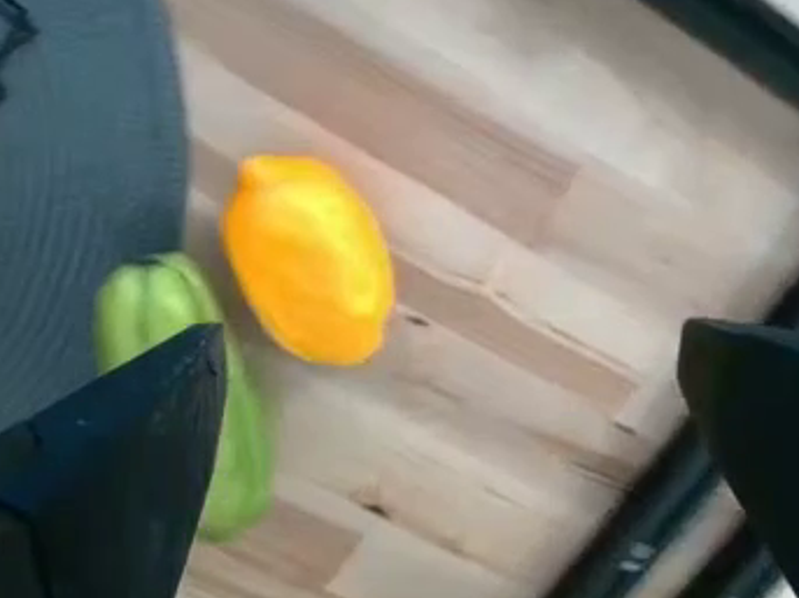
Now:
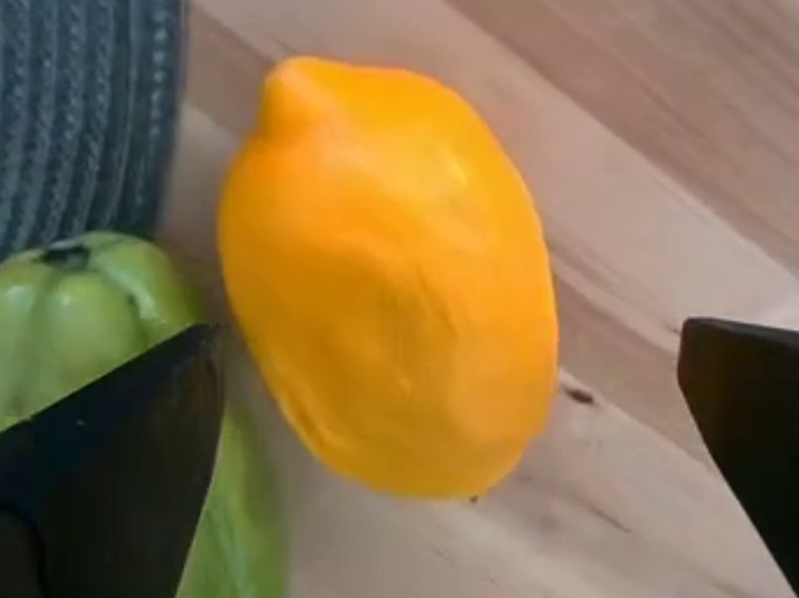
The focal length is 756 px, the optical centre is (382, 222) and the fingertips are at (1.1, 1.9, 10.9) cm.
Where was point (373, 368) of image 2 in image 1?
[305, 289]
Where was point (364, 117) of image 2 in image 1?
[288, 179]
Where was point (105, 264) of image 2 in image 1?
[168, 262]
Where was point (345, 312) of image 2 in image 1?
[290, 266]
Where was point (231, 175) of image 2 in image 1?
[230, 208]
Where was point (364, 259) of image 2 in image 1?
[295, 237]
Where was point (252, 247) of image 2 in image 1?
[244, 241]
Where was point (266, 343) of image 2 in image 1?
[252, 285]
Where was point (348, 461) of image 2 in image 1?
[298, 342]
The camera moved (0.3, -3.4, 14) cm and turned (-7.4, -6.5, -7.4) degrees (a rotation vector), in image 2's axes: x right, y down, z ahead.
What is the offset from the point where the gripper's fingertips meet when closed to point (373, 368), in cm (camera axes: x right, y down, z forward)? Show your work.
Match in image 1: (305, 289)
Lens distortion: small
Without the rotation = (305, 289) rotated by (7.4, 6.5, 7.4) degrees = (389, 186)
Disparity in y = 186 - 368 = -182 px
Pixels from centre = 186 - 222 = -36 px
Depth = (focal length × move down - pixels from centre × move ahead) / disparity = (756 × (-3.4) - (-36) × 14) / (-182) = (-2570.4 - (-504)) / (-182) = -2066.4 / (-182) = 11.4 cm
Right of the camera = (x - centre x) × depth / focal length = (373 - 382) × 11.4 / 756 = -0.1 cm
Down from the camera = (y - centre y) × depth / focal length = (368 - 222) × 11.4 / 756 = 2.2 cm
Offset = (right, down, depth) - fingertips = (-0.1, 2.2, 11.4) - (1.1, 1.9, 10.9) = (-1.2, 0.3, 0.5) cm
Is that point where the fingertips would close? yes
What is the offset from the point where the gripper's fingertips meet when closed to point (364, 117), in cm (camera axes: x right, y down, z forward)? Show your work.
Match in image 1: (288, 179)
Lens distortion: small
Without the rotation = (288, 179) rotated by (7.4, 6.5, 7.4) degrees = (386, 74)
Disparity in y = 74 - 117 = -43 px
Pixels from centre = 74 - 222 = -148 px
Depth = (focal length × move down - pixels from centre × move ahead) / disparity = (756 × (-3.4) - (-148) × 14) / (-43) = (-2570.4 - (-2072)) / (-43) = -498.4 / (-43) = 11.6 cm
Right of the camera = (x - centre x) × depth / focal length = (364 - 382) × 11.6 / 756 = -0.3 cm
Down from the camera = (y - centre y) × depth / focal length = (117 - 222) × 11.6 / 756 = -1.6 cm
Offset = (right, down, depth) - fingertips = (-0.3, -1.6, 11.6) - (1.1, 1.9, 10.9) = (-1.4, -3.5, 0.7) cm
Is that point where the fingertips would close? no
